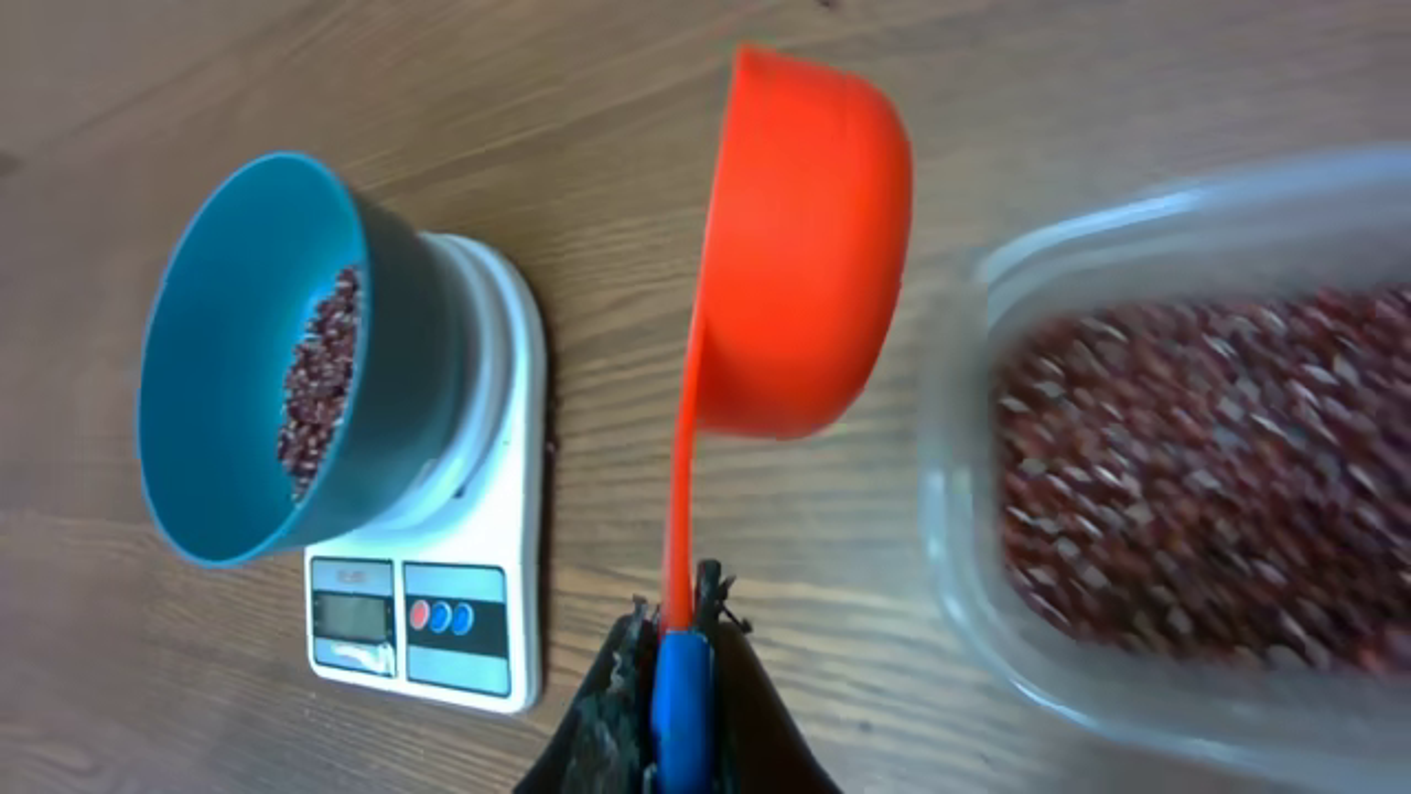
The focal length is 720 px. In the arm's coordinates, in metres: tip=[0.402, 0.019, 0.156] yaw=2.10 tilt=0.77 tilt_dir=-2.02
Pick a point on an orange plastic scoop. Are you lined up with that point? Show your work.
Orange plastic scoop: at (805, 243)
Going straight down, the gripper lands at: (938, 582)
Offset right in the image: about 0.014 m, after correcting for the viewing angle (in raw pixels, the point is left of the landing spot)
Offset up in the image: about 0.058 m
Image right, in the arm's axes = (cos(yaw), sin(yaw)) = (cos(2.10), sin(2.10)) = (-0.505, 0.863)
Image up, in the arm's axes = (-sin(yaw), cos(yaw)) = (-0.863, -0.505)
Move = offset right * image right + offset up * image up = 0.014 * (-0.505, 0.863) + 0.058 * (-0.863, -0.505) = (-0.057, -0.017) m
New position = tip + move = (0.402, 0.019) + (-0.057, -0.017) = (0.345, 0.002) m
Length of the move = sqrt((-0.057)^2 + (-0.017)^2) = 0.059 m
Lined up (within 0.02 m)? 0.059 >= 0.02, so no
